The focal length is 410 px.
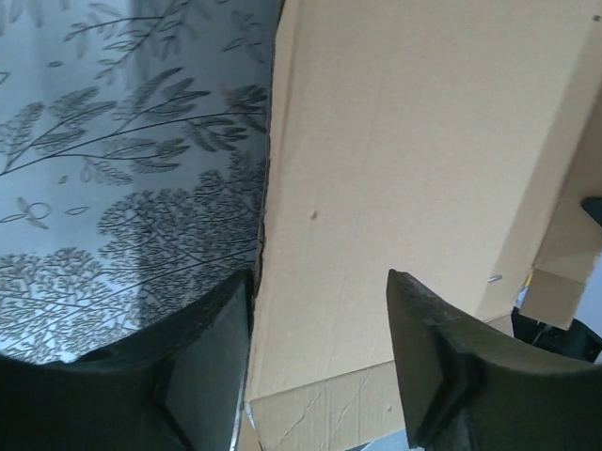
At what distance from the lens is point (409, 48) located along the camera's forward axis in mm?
182

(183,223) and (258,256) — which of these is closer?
(183,223)

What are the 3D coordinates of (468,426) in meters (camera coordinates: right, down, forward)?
(0.029, 0.034, 0.066)

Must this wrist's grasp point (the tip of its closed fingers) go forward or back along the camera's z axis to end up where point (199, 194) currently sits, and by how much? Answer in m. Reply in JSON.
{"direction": "forward", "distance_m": 0.022}

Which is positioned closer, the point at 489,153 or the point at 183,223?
the point at 183,223

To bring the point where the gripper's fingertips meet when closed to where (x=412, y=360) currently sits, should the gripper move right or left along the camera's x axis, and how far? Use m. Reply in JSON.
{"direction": "right", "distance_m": 0.022}

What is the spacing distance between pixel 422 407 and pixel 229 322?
0.178ft

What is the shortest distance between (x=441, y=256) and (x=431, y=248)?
0.019 metres

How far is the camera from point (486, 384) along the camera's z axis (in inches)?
2.31

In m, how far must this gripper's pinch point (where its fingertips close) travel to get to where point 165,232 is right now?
0.068

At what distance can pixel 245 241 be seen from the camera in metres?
0.200

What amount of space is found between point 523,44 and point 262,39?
169mm

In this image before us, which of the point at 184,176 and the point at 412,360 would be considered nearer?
the point at 412,360

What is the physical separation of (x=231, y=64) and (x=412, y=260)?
0.166 meters

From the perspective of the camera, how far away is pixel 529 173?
12.18 inches

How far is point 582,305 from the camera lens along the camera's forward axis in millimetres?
807

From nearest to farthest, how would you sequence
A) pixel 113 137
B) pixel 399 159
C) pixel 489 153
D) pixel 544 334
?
pixel 113 137 → pixel 399 159 → pixel 489 153 → pixel 544 334

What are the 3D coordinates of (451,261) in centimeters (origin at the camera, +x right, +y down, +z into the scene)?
(11.2, 2.7, 29.1)

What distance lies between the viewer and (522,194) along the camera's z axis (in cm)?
31.8

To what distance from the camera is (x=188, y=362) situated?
0.079 meters

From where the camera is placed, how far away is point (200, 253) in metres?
0.184

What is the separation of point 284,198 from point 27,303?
0.103 m

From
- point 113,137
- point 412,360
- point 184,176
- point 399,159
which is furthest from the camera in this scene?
point 399,159

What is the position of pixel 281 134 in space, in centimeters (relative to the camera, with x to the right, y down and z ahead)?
(-0.8, -3.8, 17.2)

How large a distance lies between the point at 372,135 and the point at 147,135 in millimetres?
101

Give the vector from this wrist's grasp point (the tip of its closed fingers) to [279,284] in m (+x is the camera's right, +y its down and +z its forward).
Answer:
(-0.019, 0.009, 0.057)

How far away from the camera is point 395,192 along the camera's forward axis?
0.721 feet
